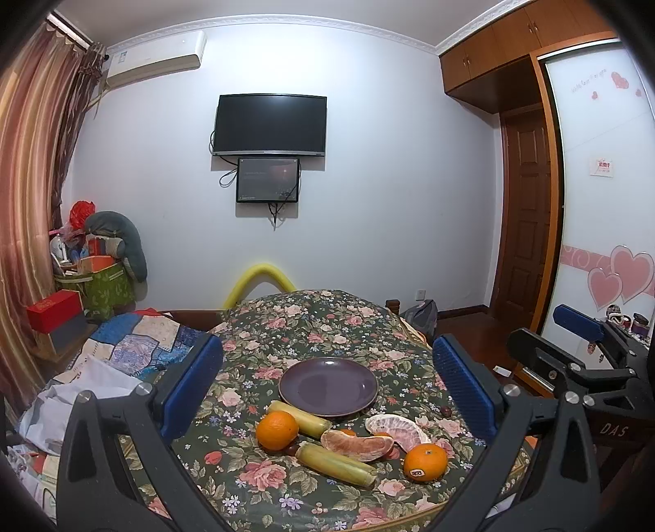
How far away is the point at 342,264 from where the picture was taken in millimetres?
1797

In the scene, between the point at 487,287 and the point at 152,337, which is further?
the point at 487,287

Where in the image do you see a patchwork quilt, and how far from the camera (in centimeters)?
(135, 348), 72.5 centimeters

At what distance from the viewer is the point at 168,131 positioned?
130.7cm

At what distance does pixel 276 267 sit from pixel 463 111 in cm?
212.9

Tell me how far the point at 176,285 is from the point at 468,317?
2.528m

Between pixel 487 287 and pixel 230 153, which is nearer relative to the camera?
pixel 230 153

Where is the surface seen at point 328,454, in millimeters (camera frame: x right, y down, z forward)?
(0, 255, 268)

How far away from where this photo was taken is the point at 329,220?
1702mm

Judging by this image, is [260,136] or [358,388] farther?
[260,136]

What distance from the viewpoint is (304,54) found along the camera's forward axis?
137.8cm

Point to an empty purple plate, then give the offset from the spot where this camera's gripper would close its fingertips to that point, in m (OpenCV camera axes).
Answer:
(328, 387), offset (0.000, 0.213, 0.333)

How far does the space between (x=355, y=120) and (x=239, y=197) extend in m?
0.967

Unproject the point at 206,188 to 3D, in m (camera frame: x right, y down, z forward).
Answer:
(-0.800, -0.496, 1.471)

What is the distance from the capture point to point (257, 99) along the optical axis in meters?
1.349

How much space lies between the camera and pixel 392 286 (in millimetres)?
1936

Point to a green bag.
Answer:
(102, 287)

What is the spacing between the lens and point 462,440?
12.12 inches

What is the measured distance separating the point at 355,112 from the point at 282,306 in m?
1.474

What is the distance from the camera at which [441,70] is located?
5.214 feet
